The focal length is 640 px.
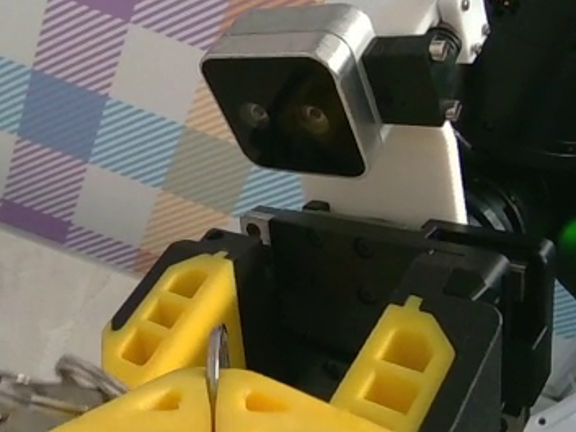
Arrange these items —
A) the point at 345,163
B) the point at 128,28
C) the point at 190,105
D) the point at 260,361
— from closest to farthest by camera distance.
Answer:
1. the point at 345,163
2. the point at 260,361
3. the point at 128,28
4. the point at 190,105

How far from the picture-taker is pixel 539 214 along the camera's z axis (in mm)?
256

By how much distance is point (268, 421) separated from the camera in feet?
0.250

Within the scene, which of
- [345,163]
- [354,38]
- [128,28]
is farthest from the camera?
[128,28]

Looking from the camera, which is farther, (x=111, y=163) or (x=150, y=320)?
(x=111, y=163)

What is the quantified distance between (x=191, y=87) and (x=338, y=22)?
1.740 ft

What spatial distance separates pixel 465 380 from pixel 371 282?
52 mm

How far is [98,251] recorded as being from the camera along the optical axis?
30.62 inches

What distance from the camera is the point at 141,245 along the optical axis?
2.530 ft

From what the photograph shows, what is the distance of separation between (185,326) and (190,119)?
0.537m

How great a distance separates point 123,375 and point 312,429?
0.102 meters

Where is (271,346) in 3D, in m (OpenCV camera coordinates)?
(-0.006, 0.041, 0.207)

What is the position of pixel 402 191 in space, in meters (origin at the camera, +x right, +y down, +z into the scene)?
(0.033, -0.007, 0.194)

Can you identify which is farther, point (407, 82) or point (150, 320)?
point (150, 320)

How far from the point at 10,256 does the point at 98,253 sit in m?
0.140

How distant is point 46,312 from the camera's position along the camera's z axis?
0.612 m

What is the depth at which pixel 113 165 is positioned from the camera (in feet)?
2.344

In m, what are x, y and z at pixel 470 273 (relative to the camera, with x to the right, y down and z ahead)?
(0.043, 0.013, 0.161)

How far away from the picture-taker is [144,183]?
2.384 ft

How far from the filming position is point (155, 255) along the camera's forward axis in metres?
0.780

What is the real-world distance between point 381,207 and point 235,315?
5.5 cm

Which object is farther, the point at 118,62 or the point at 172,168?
the point at 172,168

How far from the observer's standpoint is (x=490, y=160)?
239 mm
